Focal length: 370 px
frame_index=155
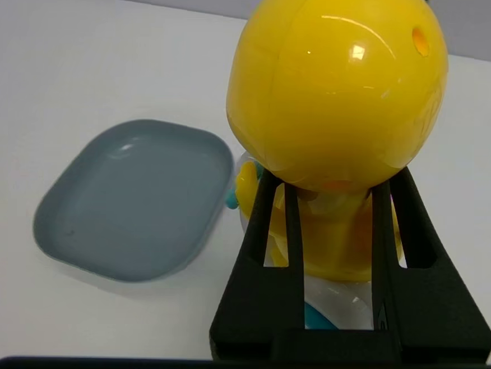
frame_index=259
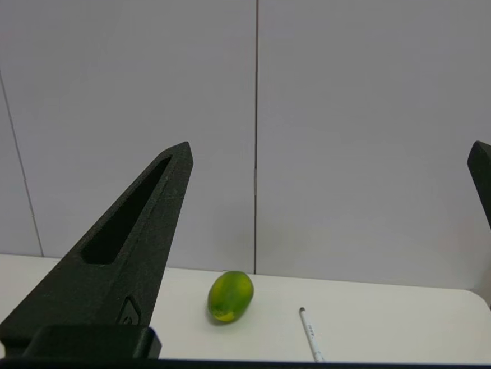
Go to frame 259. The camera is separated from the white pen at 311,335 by 0.53 meters.
